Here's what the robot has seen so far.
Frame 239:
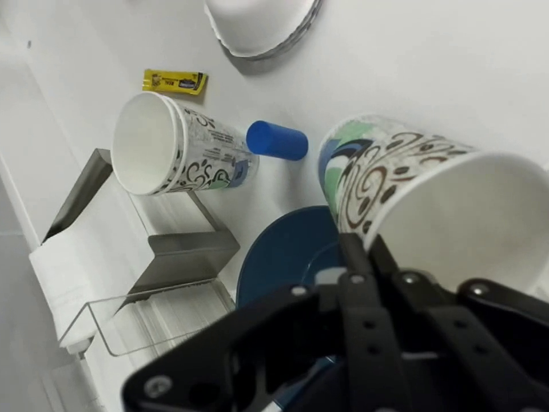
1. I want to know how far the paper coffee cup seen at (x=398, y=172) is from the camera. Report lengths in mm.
160 mm
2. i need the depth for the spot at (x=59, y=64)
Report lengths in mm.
707 mm
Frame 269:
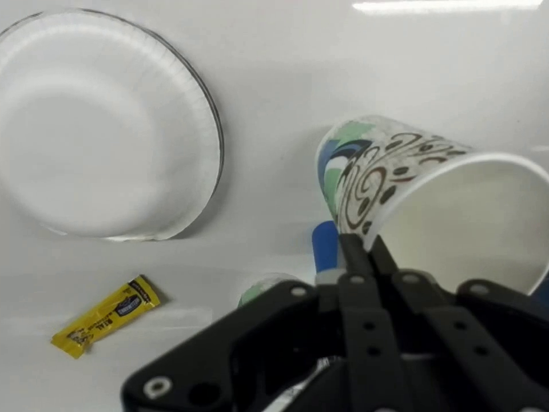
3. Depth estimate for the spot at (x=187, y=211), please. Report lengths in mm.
285 mm
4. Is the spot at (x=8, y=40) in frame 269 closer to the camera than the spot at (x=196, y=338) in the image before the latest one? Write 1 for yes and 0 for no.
0
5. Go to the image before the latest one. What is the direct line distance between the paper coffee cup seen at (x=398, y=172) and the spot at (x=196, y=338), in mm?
99 mm
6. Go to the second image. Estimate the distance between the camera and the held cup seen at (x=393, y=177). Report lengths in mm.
161 mm
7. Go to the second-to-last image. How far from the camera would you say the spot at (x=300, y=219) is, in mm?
358 mm
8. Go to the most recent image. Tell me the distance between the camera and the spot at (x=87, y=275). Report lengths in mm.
344 mm
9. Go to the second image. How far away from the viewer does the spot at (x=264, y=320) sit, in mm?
106 mm
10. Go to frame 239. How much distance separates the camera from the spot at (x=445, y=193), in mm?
200 mm
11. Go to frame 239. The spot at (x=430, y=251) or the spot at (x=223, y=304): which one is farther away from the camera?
the spot at (x=223, y=304)
